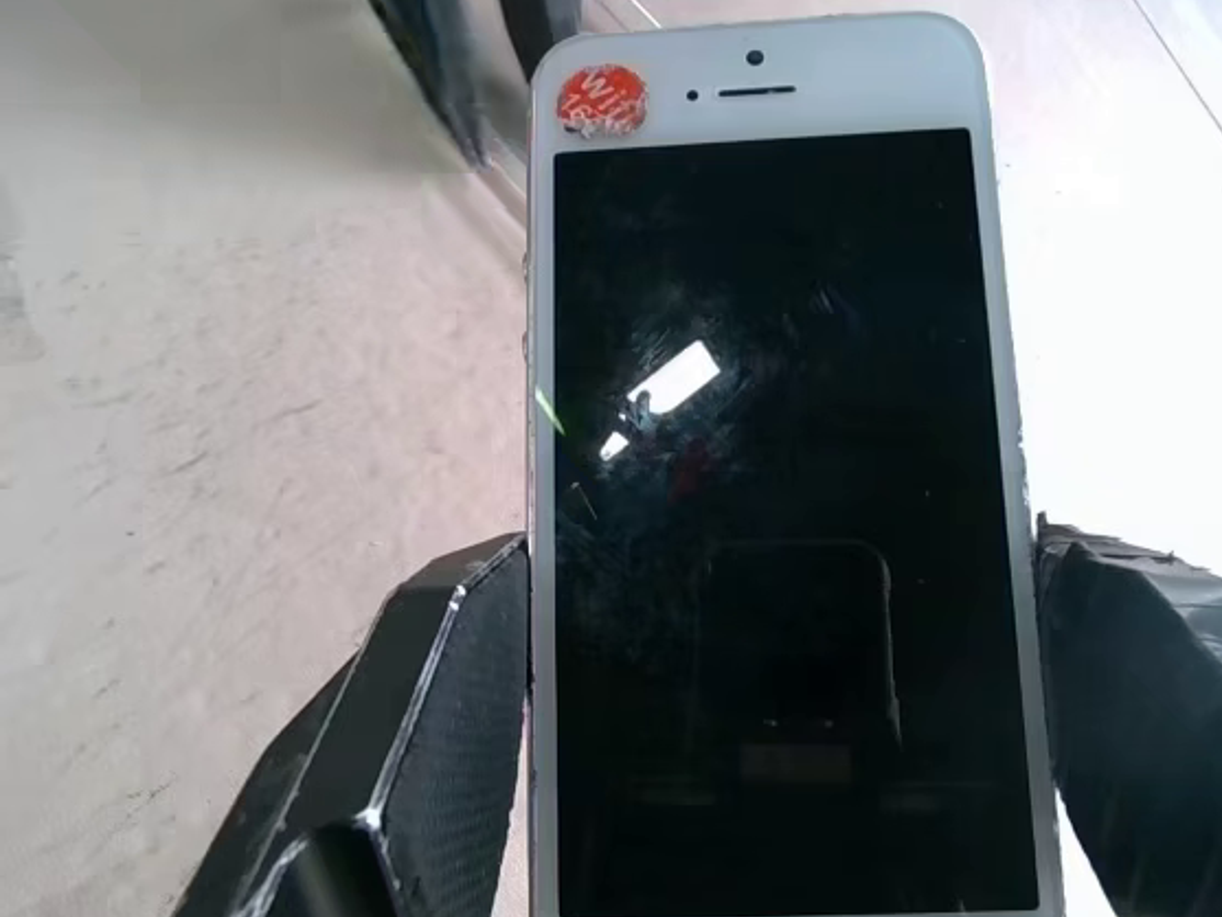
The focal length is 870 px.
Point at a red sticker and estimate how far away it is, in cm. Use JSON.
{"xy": [600, 99], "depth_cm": 11.1}
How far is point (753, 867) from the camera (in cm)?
8.6
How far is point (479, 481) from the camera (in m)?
0.185
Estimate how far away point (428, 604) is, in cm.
7.5
